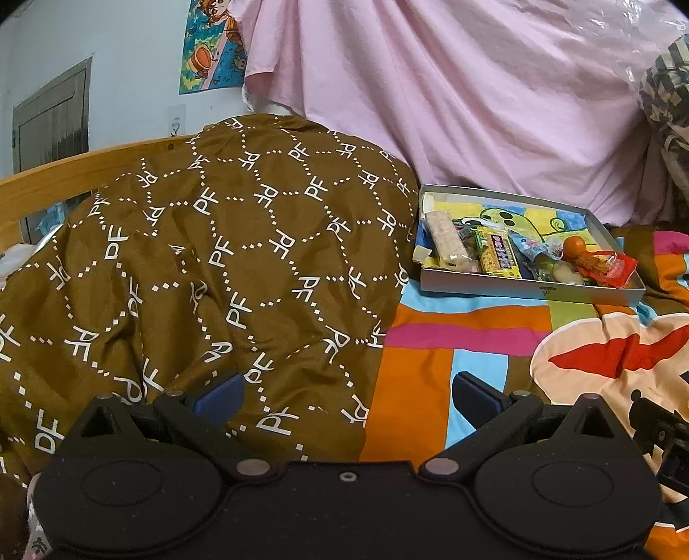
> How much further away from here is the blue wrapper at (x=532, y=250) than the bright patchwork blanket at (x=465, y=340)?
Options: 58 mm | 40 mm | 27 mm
58 mm
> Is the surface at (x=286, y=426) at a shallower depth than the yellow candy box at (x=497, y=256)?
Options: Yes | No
Yes
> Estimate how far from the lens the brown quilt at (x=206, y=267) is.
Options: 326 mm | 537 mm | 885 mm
326 mm
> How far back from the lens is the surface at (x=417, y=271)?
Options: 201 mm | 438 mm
438 mm
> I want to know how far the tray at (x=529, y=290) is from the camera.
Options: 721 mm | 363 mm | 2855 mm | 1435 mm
363 mm
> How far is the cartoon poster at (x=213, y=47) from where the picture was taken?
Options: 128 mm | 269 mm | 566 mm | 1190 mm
566 mm
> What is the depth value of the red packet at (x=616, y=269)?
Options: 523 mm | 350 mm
350 mm
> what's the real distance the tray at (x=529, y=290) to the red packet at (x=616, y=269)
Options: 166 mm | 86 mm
166 mm
